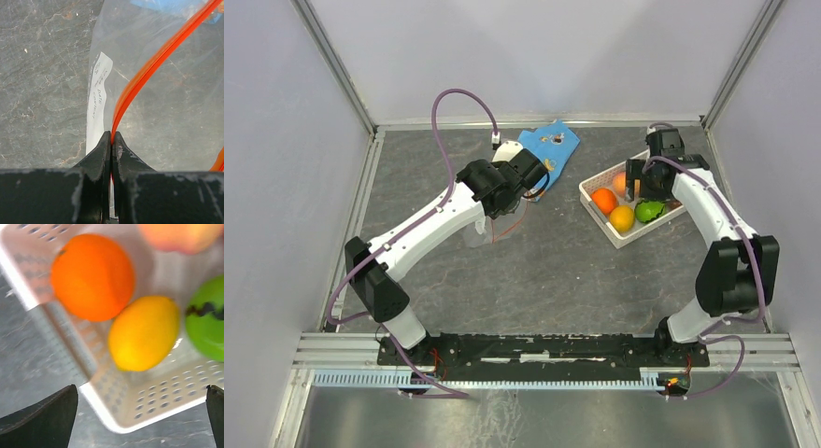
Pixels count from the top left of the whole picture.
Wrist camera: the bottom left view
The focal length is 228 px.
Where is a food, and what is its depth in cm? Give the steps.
Location: (143, 333)
Endpoints: (143, 297), (143, 370)
Size in pixels = 370 − 297 = 73 px
Physical size ≈ 7.3 cm
Distance = focal length × physical size / size in pixels = 228 × 7.3 / 73 = 22.8 cm
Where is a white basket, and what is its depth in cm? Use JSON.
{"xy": [149, 408], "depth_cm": 23.3}
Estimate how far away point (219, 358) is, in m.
0.207
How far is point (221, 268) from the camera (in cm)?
24.2
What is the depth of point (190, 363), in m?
0.279
